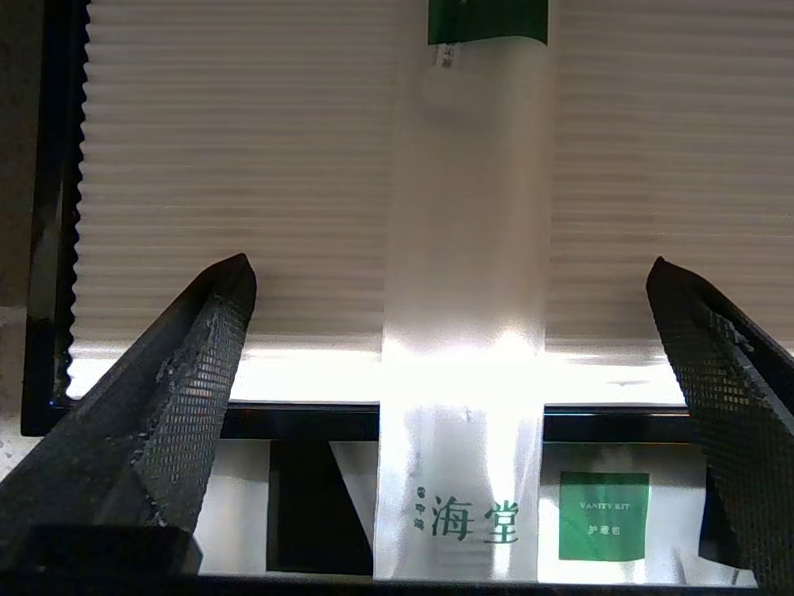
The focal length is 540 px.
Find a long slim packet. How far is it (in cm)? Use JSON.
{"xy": [464, 331], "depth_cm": 11.8}
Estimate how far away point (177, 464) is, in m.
0.08
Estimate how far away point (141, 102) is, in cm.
13.0
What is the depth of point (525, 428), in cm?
11.9
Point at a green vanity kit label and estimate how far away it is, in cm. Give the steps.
Location: (603, 516)
Endpoints: (603, 561), (604, 473)
Size in the image = sqrt((604 - 603)**2 + (561 - 473)**2) = 88 px
Actual size ~ 2.8 cm
Distance = focal length * actual size / size in the image = 540 * 2.8 / 88 = 17.2 cm
